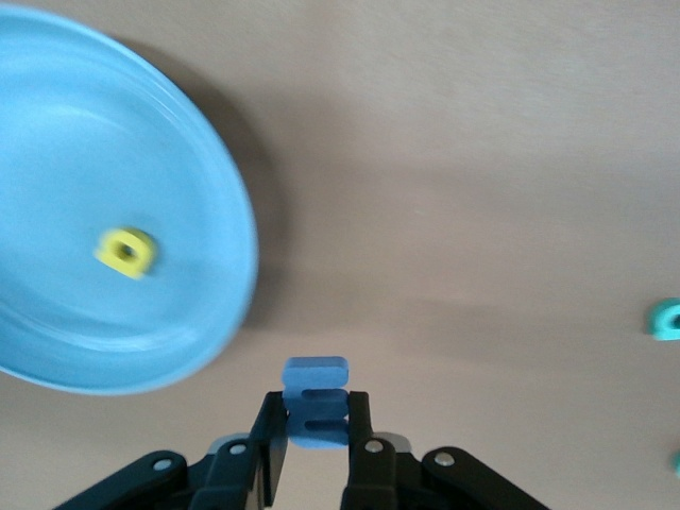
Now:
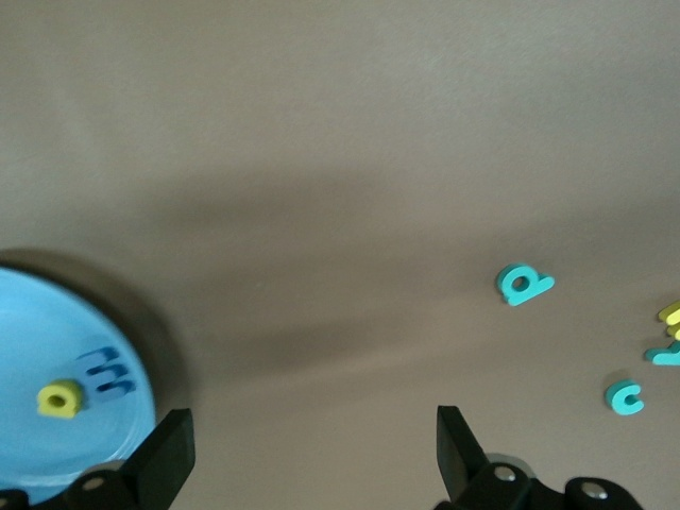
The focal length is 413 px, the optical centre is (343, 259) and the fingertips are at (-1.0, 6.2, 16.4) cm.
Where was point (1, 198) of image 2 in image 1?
out of view
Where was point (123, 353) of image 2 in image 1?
[230, 234]
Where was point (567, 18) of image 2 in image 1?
out of view
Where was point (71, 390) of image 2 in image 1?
[147, 248]
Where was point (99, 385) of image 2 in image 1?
[178, 254]
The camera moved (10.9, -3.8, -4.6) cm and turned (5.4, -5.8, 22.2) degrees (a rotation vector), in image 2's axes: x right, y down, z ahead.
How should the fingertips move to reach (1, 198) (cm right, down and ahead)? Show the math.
In image 1: out of view, so can't triangulate
Estimated depth ≈ 24.9 cm
Right of the camera ≈ -20.8 cm
Down from the camera ≈ -3.7 cm
Offset = (right, down, depth) − fingertips = (-20.8, -3.7, 24.9) − (-1.0, 6.2, 16.4) = (-19.8, -9.9, 8.5) cm
Is that point where the fingertips would close? no
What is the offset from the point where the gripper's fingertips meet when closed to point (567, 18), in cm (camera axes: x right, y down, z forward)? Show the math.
In image 1: out of view, so can't triangulate
Estimated depth ≈ 22.7 cm
Right of the camera ≈ 12.5 cm
Down from the camera ≈ -13.4 cm
Offset = (right, down, depth) − fingertips = (12.5, -13.4, 22.7) − (-1.0, 6.2, 16.4) = (13.5, -19.6, 6.3) cm
Is that point where the fingertips would close? no
